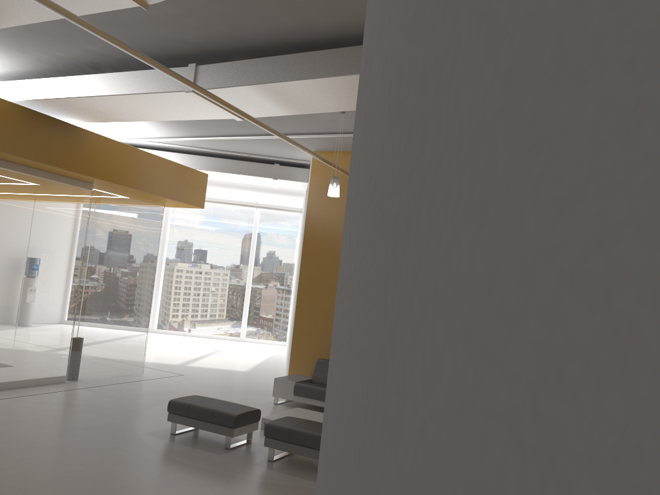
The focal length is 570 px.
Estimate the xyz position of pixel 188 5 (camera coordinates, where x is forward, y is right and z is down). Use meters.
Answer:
(5.46, -1.35, -2.31)

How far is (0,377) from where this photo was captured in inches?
326

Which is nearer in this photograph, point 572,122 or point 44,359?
point 572,122

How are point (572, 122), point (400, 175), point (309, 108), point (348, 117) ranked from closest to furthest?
point (572, 122) < point (400, 175) < point (309, 108) < point (348, 117)

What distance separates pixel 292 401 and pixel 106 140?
207 inches

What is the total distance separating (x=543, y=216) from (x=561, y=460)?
0.69ft

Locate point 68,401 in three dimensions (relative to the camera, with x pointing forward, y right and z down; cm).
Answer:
(807, -369, 217)

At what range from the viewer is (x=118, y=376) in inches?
404

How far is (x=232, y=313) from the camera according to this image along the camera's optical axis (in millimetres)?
18394

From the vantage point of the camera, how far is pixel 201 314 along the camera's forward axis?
1831 cm

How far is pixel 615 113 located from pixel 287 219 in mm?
18392

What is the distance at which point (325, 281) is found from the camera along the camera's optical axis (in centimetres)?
1033

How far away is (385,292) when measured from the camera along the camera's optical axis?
130cm

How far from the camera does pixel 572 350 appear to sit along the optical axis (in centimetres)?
44

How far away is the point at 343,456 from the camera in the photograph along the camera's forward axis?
1699 mm

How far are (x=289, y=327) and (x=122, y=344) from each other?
5.60 metres

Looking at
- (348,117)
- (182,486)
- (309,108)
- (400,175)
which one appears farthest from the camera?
(348,117)

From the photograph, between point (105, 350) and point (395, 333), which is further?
point (105, 350)

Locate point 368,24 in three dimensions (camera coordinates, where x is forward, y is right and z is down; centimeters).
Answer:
(245, 16, -96)

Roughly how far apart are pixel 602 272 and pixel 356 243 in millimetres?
1557

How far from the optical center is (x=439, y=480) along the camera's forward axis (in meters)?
0.74

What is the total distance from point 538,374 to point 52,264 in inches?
377
